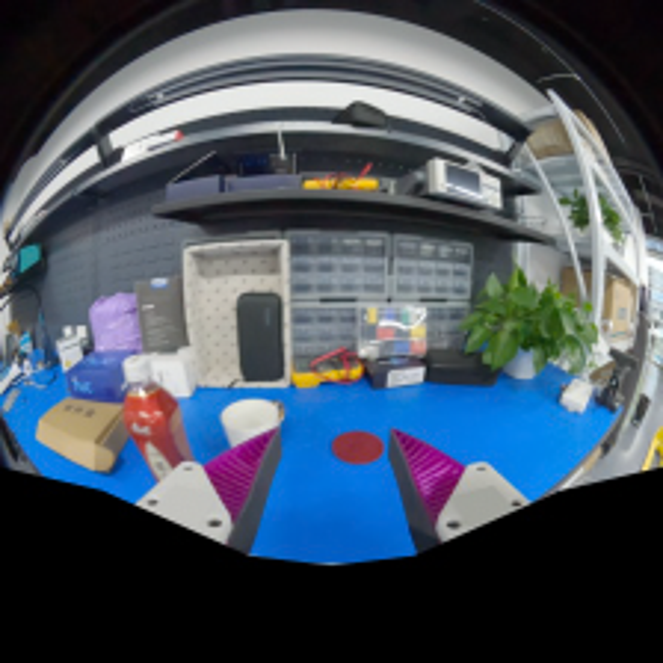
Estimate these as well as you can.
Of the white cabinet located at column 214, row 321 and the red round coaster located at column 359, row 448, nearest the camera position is the red round coaster.
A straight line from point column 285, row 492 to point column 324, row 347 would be 0.455 m long.
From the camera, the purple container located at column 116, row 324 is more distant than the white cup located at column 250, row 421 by 0.130 m.
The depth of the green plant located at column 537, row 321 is 0.519 m.
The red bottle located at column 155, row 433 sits 0.195 m from the camera.
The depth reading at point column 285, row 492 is 0.306 m.
